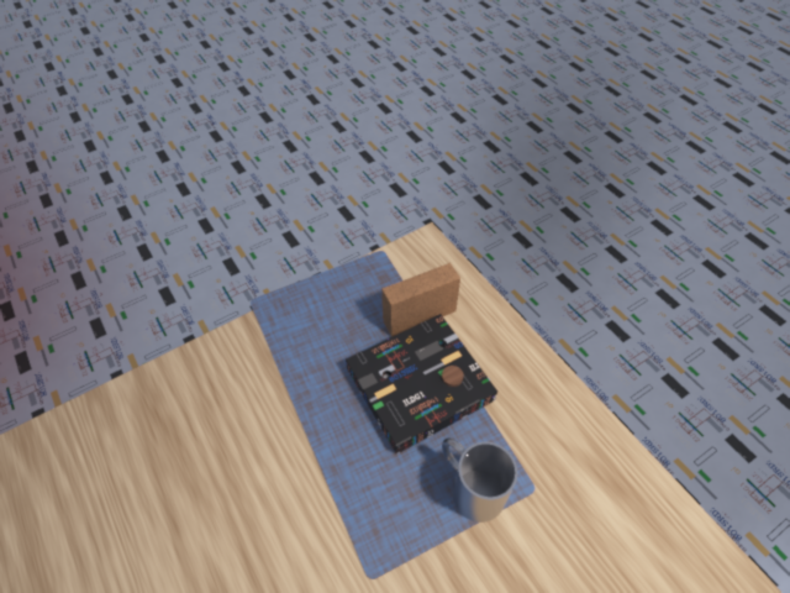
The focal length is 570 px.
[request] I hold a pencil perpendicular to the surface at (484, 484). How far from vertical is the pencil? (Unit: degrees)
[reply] 0
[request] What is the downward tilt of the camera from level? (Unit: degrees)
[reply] 54
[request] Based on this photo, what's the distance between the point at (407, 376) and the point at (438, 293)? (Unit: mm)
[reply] 136
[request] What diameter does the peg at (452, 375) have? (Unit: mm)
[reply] 31
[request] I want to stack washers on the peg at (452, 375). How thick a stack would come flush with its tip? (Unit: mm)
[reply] 7
